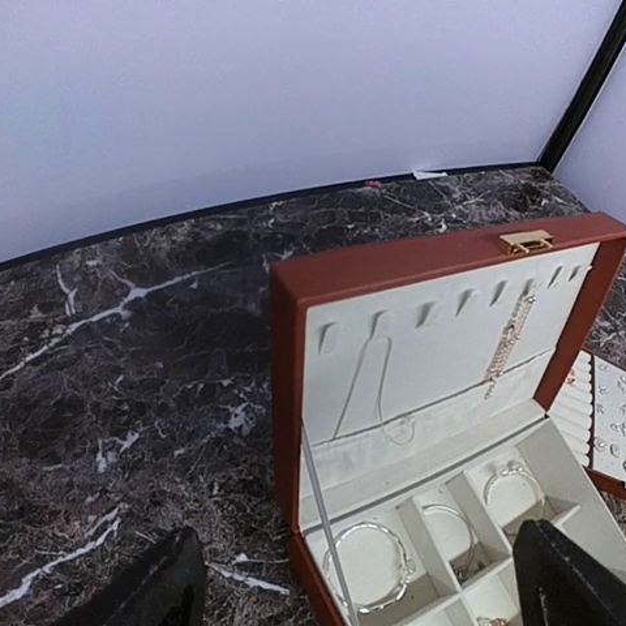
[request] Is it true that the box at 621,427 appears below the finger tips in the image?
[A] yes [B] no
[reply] [B] no
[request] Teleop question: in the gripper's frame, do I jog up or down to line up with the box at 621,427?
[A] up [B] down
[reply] [B] down
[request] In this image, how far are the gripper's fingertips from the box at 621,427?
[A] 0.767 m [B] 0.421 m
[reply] [B] 0.421 m
